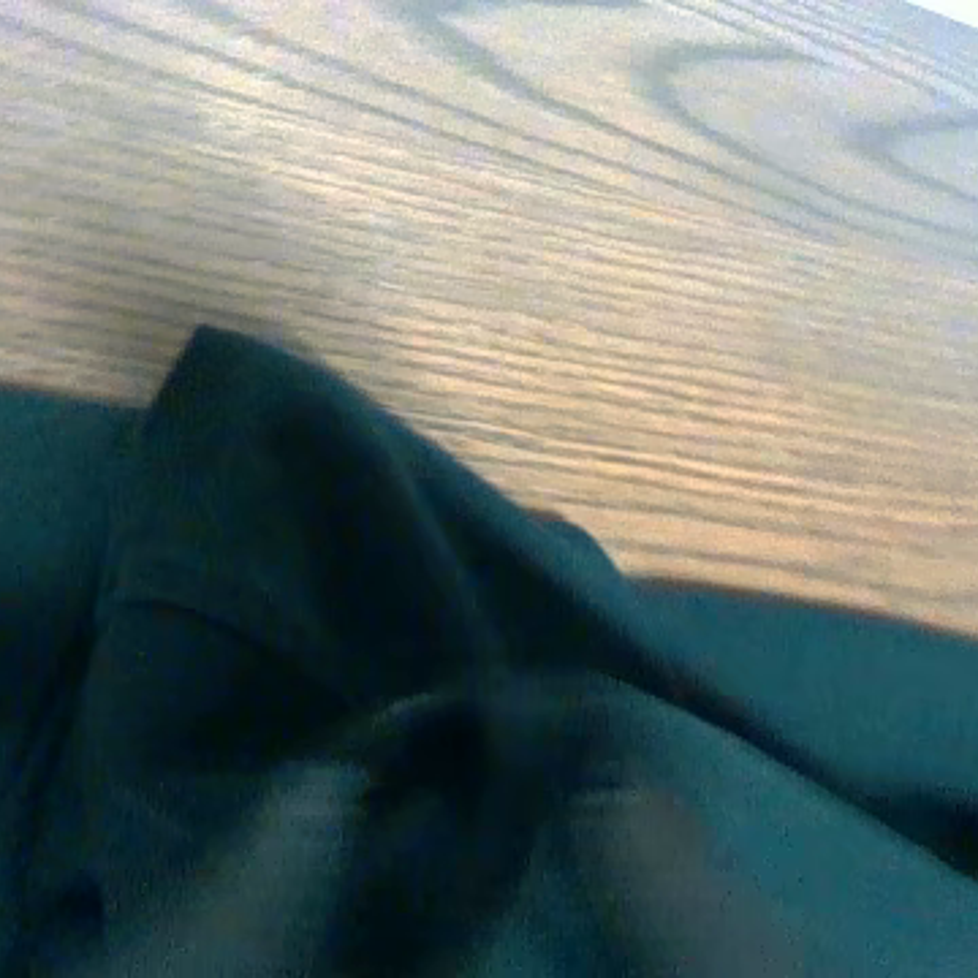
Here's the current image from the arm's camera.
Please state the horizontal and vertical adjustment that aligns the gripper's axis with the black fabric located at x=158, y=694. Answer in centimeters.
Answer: left 6.3 centimeters, down 4.6 centimeters
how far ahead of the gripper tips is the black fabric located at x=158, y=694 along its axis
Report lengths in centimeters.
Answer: 7.4 centimeters
